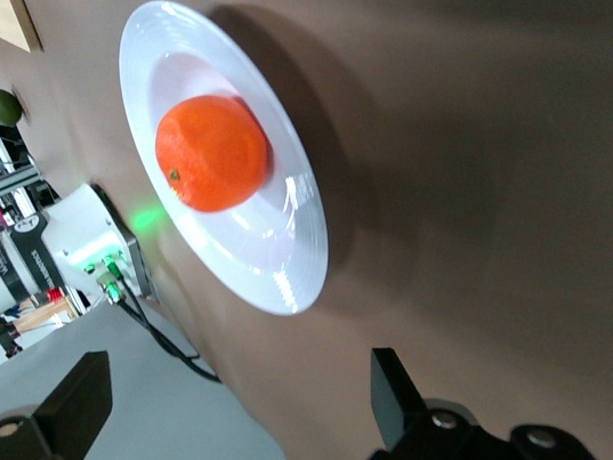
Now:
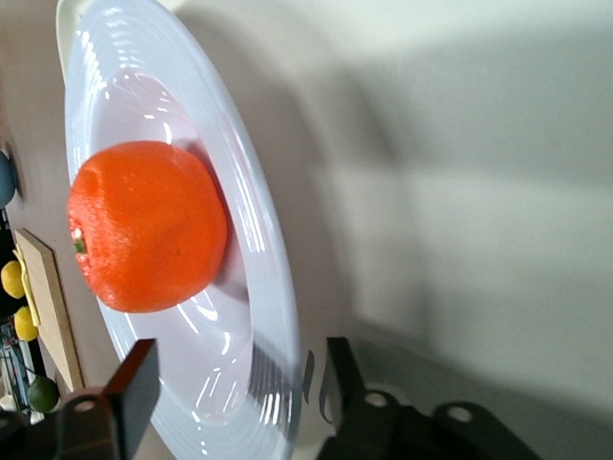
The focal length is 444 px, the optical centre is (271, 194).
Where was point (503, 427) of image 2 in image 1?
on the gripper
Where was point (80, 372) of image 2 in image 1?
[29, 22]
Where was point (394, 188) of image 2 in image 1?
out of view
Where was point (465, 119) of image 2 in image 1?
out of view
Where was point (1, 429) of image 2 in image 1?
on the gripper
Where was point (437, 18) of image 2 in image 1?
out of view
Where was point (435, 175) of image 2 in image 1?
out of view
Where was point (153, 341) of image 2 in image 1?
on the gripper
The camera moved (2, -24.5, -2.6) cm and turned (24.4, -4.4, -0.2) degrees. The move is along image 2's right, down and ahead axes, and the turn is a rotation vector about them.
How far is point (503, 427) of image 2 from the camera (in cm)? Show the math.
Same point in image 1: it moves with the camera, so can't triangulate
Estimated depth: about 10.0 cm
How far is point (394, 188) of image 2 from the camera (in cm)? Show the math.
Same point in image 1: out of view, so can't triangulate
Estimated depth: about 12.5 cm
